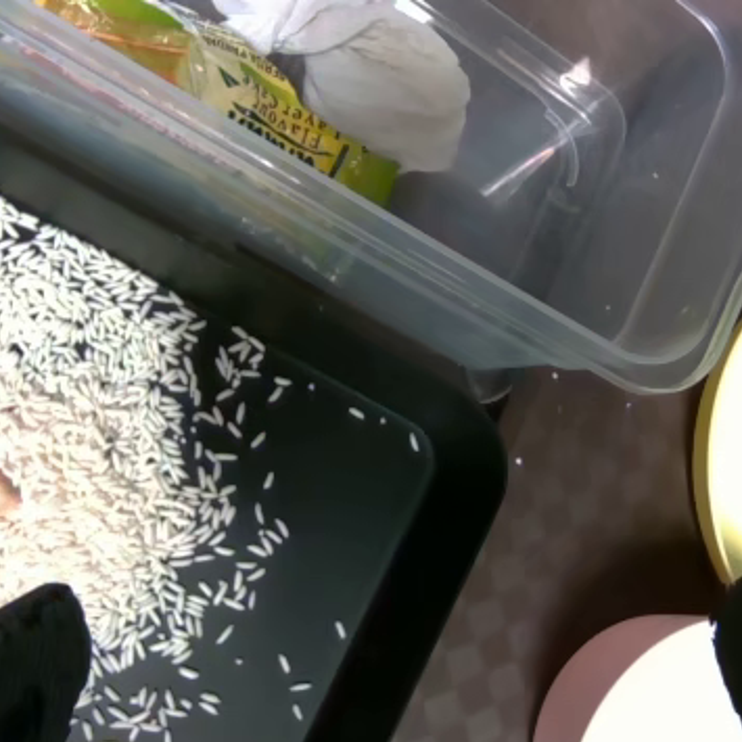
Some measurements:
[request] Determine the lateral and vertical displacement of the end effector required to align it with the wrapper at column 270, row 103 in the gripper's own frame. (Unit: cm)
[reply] 3.9 centimeters left, then 5.6 centimeters up
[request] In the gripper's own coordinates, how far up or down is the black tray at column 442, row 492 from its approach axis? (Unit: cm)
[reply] 7.0 centimeters down
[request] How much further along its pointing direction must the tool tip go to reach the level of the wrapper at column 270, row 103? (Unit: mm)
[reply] 160 millimeters
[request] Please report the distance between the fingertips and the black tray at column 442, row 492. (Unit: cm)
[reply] 14.7 centimeters
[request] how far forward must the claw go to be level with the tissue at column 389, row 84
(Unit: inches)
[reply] 6.4 inches
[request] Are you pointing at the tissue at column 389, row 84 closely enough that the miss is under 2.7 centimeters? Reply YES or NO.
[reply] NO
